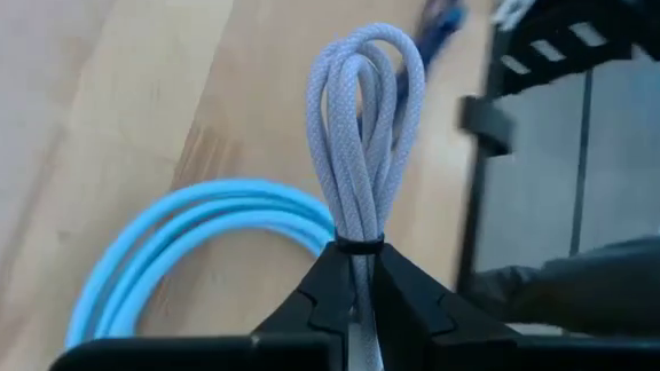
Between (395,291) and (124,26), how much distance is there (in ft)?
0.562

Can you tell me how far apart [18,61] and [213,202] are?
9.6 centimetres

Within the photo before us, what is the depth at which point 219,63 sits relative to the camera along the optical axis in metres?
0.189

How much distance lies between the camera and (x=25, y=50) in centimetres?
14.9

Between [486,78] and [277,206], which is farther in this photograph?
[486,78]

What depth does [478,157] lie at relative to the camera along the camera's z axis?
0.278 metres

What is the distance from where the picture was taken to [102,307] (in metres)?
0.140

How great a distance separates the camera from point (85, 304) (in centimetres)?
13.5

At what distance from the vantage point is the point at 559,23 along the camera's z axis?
1.414ft

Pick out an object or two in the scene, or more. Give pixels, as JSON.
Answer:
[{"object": "coiled grey usb cable", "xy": [367, 131]}, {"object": "light blue cable", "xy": [182, 251]}]

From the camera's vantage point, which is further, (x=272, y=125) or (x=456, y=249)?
(x=456, y=249)

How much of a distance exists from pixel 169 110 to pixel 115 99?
23 mm

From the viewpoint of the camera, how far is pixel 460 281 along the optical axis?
0.252 meters

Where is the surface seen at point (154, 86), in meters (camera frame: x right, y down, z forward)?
(-0.082, -0.046, 0.172)

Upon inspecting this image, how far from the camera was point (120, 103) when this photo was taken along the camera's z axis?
16.4 centimetres

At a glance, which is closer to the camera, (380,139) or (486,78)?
(380,139)

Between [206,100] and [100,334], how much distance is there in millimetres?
112

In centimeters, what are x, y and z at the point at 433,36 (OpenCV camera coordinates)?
(7.1, -10.3, 25.7)
